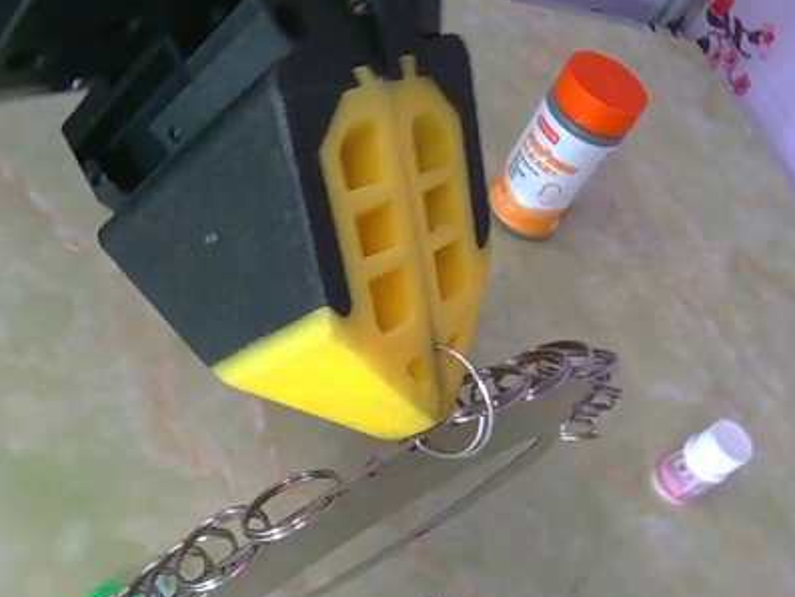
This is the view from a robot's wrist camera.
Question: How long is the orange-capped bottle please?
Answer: about 0.114 m

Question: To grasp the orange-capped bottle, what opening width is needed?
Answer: about 0.047 m

